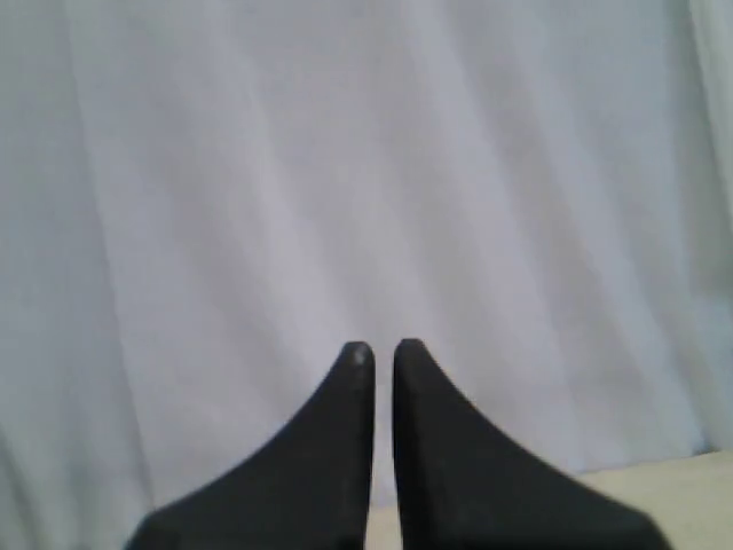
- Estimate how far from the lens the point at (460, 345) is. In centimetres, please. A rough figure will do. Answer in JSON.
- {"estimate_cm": 66}
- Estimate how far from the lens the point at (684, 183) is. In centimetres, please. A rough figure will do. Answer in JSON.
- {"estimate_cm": 62}
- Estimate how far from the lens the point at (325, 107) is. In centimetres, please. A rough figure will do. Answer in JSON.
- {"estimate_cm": 64}
